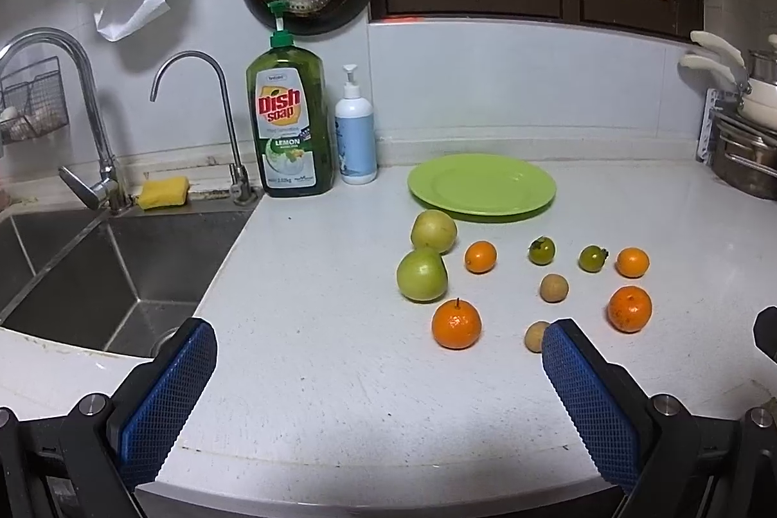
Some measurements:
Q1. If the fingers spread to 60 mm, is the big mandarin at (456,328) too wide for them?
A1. no

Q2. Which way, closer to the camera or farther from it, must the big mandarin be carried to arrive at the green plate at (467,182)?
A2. farther

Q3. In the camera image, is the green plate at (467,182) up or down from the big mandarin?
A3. up

